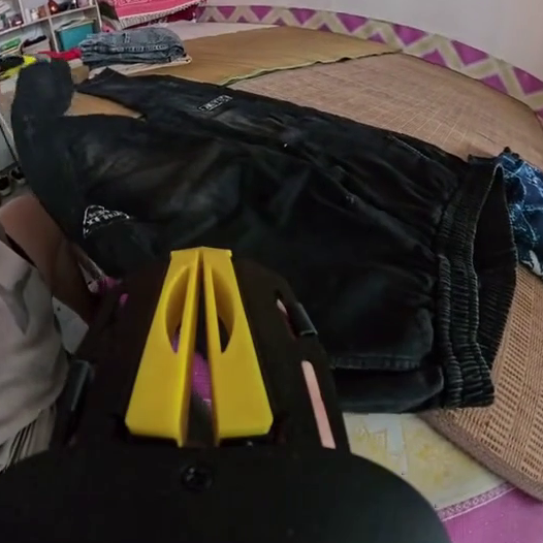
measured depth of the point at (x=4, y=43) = 165 cm
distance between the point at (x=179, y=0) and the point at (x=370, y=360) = 379 cm
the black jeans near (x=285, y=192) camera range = 46 cm
